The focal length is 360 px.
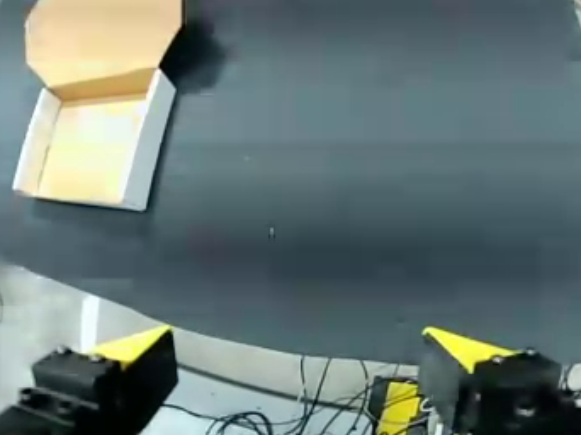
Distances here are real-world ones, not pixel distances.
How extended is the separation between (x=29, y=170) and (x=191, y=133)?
0.772 ft

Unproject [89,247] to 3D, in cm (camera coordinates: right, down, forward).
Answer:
(-22.7, 3.6, 35.5)

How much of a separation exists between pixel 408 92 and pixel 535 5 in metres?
0.24

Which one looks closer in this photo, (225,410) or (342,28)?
(342,28)

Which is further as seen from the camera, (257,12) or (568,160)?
(257,12)

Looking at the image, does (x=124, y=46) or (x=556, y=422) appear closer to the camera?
(x=556, y=422)

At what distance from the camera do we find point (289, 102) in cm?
33.7

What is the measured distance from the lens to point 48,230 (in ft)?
1.22

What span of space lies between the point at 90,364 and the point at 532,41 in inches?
18.19

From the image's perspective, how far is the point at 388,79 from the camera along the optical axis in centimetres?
32.3

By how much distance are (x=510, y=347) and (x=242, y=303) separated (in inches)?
9.79

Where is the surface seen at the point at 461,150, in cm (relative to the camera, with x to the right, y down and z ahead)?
(15.8, -6.1, 29.9)

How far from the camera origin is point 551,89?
0.947 ft

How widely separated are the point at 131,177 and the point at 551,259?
40.4cm

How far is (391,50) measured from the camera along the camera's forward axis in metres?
0.33

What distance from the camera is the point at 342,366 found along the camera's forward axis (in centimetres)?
95.7

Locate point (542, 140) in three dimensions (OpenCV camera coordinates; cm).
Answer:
(25.1, -7.3, 28.4)

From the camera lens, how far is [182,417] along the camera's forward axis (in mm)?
946

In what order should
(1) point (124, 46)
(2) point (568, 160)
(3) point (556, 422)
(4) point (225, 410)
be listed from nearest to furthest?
(3) point (556, 422) < (2) point (568, 160) < (1) point (124, 46) < (4) point (225, 410)

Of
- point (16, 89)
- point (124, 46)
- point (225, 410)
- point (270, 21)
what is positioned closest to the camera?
point (124, 46)

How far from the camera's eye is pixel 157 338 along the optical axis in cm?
9.6

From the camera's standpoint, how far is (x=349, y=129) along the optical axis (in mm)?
321

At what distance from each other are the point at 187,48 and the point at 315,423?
3.119 ft
